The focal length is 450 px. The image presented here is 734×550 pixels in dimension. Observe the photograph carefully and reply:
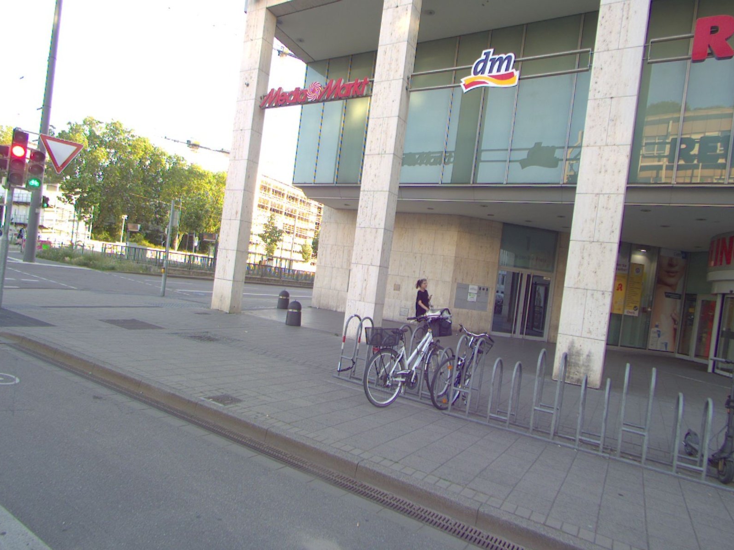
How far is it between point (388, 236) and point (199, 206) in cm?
3197

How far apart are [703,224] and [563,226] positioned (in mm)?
4123

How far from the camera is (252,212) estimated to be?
14.3 metres

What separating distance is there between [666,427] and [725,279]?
9.59 meters

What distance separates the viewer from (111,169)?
234ft

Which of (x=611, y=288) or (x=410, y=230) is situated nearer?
(x=611, y=288)

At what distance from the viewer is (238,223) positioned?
14.0 metres

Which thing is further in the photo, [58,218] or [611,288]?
[58,218]

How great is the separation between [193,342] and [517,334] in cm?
1267

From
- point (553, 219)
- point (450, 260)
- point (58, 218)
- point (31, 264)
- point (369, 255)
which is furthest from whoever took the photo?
point (58, 218)

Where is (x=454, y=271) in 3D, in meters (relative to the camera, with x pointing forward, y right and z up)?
(16.89, 3.23, 0.14)

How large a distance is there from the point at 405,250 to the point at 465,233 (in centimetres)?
236

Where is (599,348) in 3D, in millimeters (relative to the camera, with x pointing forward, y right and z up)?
(8818, 4489, -1362)

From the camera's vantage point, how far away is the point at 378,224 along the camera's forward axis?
1143 cm

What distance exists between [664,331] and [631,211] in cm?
845

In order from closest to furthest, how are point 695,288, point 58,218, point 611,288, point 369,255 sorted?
point 611,288 → point 369,255 → point 695,288 → point 58,218

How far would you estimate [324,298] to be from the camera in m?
19.2

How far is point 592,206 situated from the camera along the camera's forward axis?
29.7 ft

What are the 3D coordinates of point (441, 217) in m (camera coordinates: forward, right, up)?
(17.22, 2.78, 2.07)

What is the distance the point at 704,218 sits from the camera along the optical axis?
489 inches

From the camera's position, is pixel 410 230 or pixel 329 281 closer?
pixel 410 230

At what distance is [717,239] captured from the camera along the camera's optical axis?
565 inches

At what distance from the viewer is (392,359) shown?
5.74 m
